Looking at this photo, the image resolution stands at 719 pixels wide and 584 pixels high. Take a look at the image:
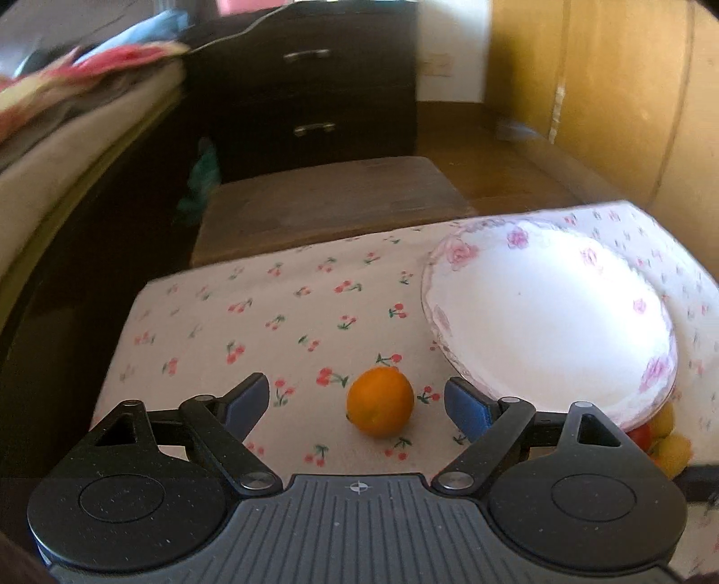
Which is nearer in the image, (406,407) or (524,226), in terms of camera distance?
(406,407)

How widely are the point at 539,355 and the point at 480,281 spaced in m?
0.067

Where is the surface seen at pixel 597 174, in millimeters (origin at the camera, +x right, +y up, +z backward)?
(668, 361, -711)

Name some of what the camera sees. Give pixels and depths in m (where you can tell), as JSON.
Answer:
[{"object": "bed", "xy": [67, 134]}, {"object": "dark wooden stool", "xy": [332, 202], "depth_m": 0.325}, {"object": "lone small orange", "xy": [379, 400], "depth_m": 0.151}, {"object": "dark drawer cabinet", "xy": [306, 85], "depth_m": 0.669}]

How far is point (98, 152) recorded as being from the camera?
0.257 metres

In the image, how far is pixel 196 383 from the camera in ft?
0.612

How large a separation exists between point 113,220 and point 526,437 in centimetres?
40.2

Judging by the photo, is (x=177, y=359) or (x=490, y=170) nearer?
(x=177, y=359)

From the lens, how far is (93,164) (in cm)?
25.7

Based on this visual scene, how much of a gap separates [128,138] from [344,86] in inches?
21.18

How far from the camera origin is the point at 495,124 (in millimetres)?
1109

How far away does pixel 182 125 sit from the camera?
1.777 feet

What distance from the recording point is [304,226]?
11.79 inches

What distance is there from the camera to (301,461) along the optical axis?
15.3 centimetres

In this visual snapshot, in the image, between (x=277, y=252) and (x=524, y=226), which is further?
(x=277, y=252)

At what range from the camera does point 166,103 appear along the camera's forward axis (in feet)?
1.582

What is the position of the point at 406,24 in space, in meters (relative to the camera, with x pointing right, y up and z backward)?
(0.115, 0.671, -0.593)

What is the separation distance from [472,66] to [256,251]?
1.275 m
